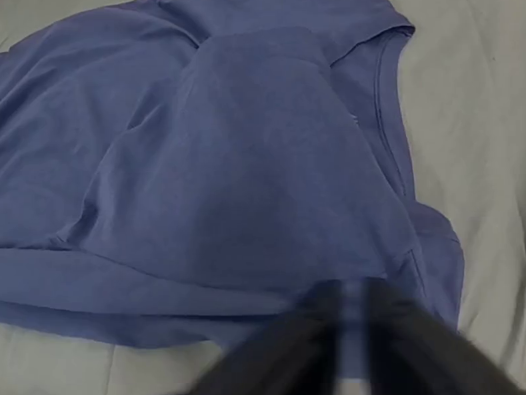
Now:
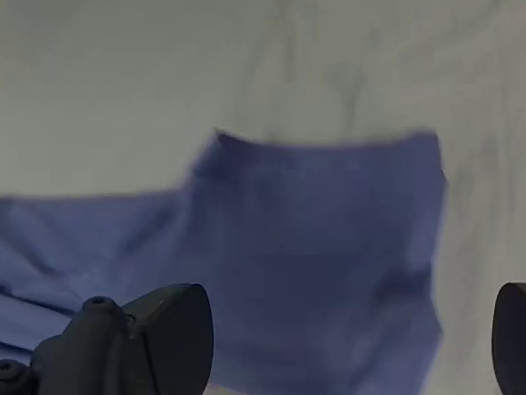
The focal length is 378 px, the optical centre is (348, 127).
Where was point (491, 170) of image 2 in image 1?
[465, 39]
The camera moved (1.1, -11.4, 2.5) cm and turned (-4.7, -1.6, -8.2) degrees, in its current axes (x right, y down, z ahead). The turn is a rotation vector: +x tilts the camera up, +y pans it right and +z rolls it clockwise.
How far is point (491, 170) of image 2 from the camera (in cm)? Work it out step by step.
Same point in image 1: (465, 39)
Lens distortion: too large to triangulate
Estimated depth ≈ 26.5 cm
